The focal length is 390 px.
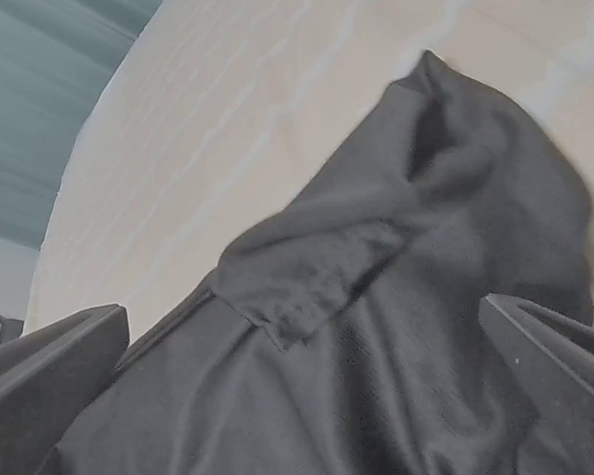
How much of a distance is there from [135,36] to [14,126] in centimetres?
77.1

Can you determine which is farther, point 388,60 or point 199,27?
point 199,27

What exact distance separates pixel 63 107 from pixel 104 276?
141.5 centimetres

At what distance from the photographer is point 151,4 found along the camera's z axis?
3.985 feet

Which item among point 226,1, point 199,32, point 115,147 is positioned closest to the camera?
point 226,1

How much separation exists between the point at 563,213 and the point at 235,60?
0.34 metres

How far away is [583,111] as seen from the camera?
0.12 m

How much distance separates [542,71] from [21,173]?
7.307 feet

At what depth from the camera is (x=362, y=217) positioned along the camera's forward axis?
0.512 ft

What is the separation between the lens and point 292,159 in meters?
0.24

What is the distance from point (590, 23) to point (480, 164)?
3.03 inches

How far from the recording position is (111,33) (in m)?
1.26

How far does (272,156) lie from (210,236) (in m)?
0.08

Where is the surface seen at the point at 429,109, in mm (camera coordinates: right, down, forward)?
(55, -50, 147)

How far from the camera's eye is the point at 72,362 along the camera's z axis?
77 mm

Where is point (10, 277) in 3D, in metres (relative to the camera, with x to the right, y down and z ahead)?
(-1.686, 0.340, 2.051)

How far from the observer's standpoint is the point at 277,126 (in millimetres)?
266

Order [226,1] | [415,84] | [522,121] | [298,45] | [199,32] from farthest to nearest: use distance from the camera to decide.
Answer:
[199,32] > [226,1] > [298,45] > [415,84] > [522,121]

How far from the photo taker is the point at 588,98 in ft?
0.38

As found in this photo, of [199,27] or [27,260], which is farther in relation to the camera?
[27,260]

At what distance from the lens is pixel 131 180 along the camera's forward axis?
0.51 m

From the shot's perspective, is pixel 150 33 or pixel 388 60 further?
pixel 150 33

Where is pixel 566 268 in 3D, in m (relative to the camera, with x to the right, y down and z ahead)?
(0.084, 0.015, 0.111)
